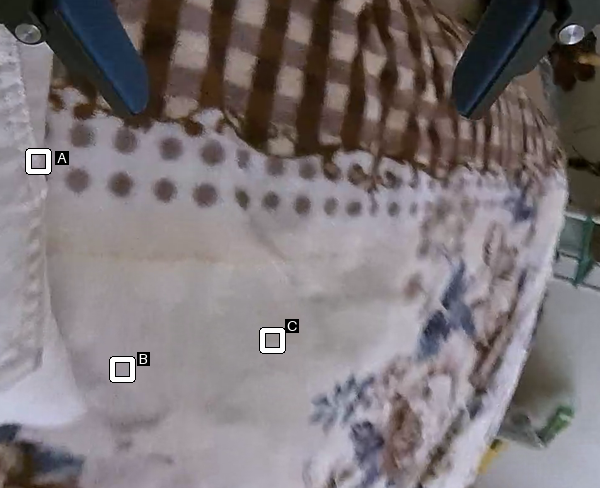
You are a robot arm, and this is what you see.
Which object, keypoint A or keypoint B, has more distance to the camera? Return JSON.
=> {"value": "keypoint B"}
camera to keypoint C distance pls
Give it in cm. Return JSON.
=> {"value_cm": 25.3}
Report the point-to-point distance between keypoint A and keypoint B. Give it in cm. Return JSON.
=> {"value_cm": 11.9}
